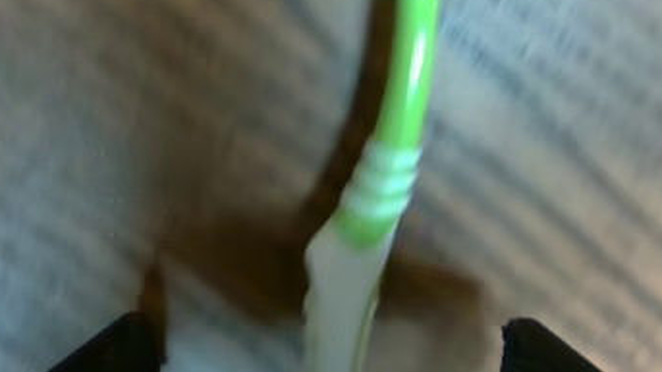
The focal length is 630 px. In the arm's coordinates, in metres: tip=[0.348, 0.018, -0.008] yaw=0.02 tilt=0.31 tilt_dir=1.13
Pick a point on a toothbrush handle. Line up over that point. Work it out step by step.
Toothbrush handle: pixel (379, 159)
Where the gripper would land: (323, 327)
Offset right in the image ≈ 0.008 m
Offset up in the image ≈ 0.028 m
Image right, in the arm's axes = (cos(yaw), sin(yaw)) = (cos(0.02), sin(0.02)) = (1.000, 0.020)
Image up, in the arm's axes = (-sin(yaw), cos(yaw)) = (-0.020, 1.000)
Move = offset right × image right + offset up × image up = 0.008 × (1.000, 0.020) + 0.028 × (-0.020, 1.000) = (0.007, 0.028) m
Target = tip + move = (0.348, 0.018) + (0.007, 0.028) = (0.355, 0.046) m
Length of the move = √(0.007² + 0.028²) = 0.029 m
Lined up to begin with (within 0.02 m)? 0.029 ≥ 0.02, so no
